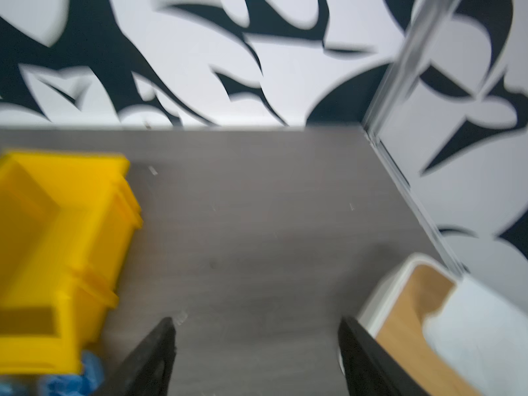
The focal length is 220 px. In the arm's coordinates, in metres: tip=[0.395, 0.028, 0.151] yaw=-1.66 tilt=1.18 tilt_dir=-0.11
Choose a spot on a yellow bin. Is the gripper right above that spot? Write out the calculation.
Yellow bin: pixel (49, 217)
Where the gripper would land: (249, 368)
Offset right in the image ≈ -0.233 m
Offset up in the image ≈ 0.131 m
Image right, in the arm's axes = (cos(yaw), sin(yaw)) = (cos(-1.66), sin(-1.66)) = (-0.089, -0.996)
Image up, in the arm's axes = (-sin(yaw), cos(yaw)) = (0.996, -0.089)
Move = offset right × image right + offset up × image up = -0.233 × (-0.089, -0.996) + 0.131 × (0.996, -0.089) = (0.151, 0.220) m
Target = tip + move = (0.395, 0.028) + (0.151, 0.220) = (0.546, 0.248) m
Distance to move = √(0.151² + 0.220²) = 0.267 m
Lined up (within 0.02 m)? 0.267 ≥ 0.02, so no
